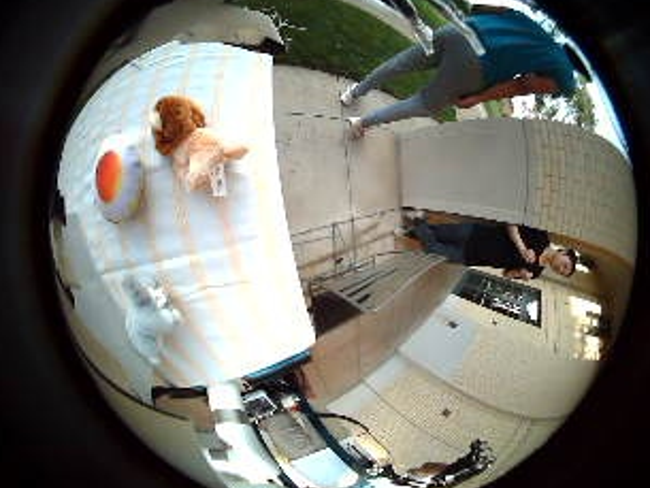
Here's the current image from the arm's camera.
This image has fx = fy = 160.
distance camera to pixel (331,286): 50.6 cm.
pixel (214,299) depth estimate: 24.1 cm.
farther from camera (pixel (412,256) vs pixel (429,133)): Pixel (429,133).
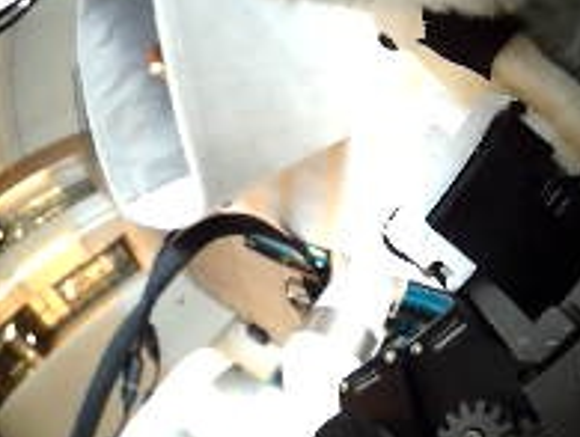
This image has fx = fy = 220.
distance camera to pixel (212,295): 340.4 cm.
pixel (257,141) depth estimate: 11.8 cm.
farther from camera (pixel (254,325) vs pixel (278,84)): Pixel (254,325).
